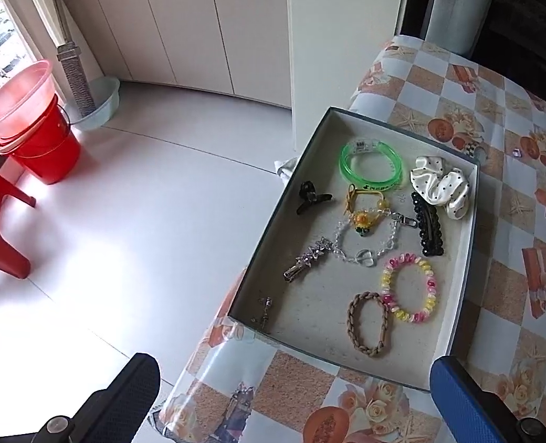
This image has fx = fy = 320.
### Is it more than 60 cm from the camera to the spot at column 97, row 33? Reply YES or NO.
YES

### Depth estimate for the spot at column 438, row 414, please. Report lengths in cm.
25.1 cm

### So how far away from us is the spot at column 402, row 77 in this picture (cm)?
48.7 cm

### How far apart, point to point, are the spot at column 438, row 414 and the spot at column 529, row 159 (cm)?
41.7 cm

